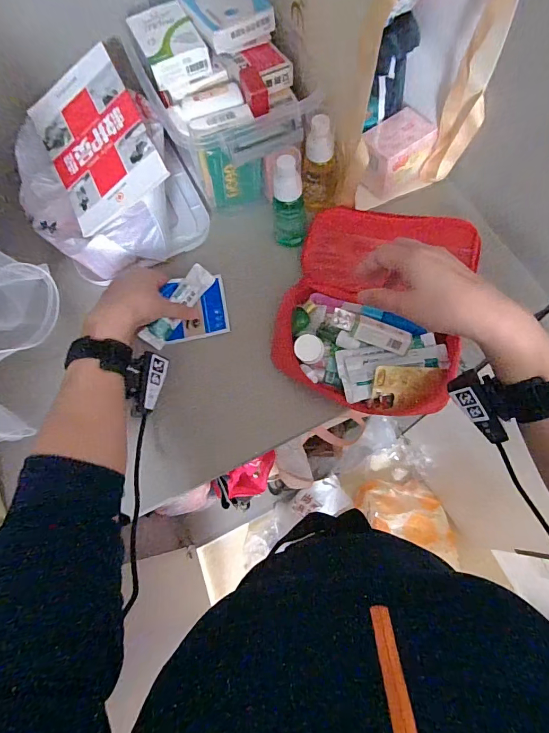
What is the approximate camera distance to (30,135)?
0.570 m

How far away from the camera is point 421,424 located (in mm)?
1242

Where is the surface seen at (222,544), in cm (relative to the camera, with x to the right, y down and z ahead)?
(-20.8, 73.6, 153.6)

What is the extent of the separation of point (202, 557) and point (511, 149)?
1.551 meters

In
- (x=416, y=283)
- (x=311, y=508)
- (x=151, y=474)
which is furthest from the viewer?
(x=311, y=508)

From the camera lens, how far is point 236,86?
50.8 centimetres

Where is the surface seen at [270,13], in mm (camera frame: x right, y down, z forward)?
(-3, -426, 498)

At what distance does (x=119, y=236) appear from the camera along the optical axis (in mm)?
514

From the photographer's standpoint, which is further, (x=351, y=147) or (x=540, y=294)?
(x=540, y=294)

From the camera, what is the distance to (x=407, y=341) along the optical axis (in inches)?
17.75

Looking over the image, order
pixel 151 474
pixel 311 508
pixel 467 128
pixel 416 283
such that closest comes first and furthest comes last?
pixel 416 283
pixel 151 474
pixel 467 128
pixel 311 508

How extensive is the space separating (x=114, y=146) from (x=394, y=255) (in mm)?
383

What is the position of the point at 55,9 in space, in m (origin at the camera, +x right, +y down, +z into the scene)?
(-0.290, -0.471, 0.558)

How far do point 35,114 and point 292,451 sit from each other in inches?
36.20

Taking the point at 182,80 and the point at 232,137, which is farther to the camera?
the point at 182,80

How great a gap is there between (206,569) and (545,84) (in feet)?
5.365

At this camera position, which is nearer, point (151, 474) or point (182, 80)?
point (151, 474)

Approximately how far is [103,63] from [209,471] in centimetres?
54.4

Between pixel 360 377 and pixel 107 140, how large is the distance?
440 mm

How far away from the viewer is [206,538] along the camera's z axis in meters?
1.406

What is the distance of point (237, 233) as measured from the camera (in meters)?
0.626

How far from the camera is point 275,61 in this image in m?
0.538

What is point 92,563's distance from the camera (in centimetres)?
29.8
